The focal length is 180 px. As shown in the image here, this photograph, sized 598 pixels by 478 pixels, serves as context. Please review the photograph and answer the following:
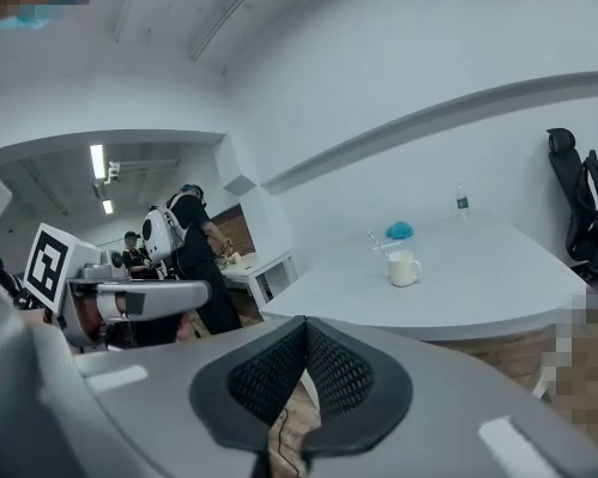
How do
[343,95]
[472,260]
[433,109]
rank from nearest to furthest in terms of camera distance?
[472,260] → [433,109] → [343,95]

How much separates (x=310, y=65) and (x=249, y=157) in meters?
1.080

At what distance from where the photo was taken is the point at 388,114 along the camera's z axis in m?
0.975

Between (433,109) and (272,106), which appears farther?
(272,106)

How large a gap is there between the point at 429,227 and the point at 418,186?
0.359m

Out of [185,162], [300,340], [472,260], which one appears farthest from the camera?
[185,162]

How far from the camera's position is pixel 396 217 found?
4.138ft

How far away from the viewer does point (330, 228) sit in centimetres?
164.7

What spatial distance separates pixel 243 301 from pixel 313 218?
1959 millimetres

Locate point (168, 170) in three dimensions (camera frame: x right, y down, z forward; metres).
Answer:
(-3.028, -1.541, 3.540)

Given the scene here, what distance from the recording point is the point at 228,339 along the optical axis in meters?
0.078

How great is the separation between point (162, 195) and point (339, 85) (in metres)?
4.907

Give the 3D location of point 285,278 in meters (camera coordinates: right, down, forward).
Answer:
(-0.150, 0.448, 2.026)

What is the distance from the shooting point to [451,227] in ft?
2.584

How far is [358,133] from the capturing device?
1.136 meters

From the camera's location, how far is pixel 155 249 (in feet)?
3.806

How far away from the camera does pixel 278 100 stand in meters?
1.435

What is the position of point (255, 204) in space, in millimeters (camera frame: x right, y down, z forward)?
(-472, -377, 1929)

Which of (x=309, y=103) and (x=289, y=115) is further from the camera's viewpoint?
(x=289, y=115)

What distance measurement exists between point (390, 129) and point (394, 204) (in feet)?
1.831

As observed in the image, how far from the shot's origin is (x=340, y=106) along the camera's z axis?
1144mm

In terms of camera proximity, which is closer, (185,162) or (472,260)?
(472,260)

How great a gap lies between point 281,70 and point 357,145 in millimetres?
1060
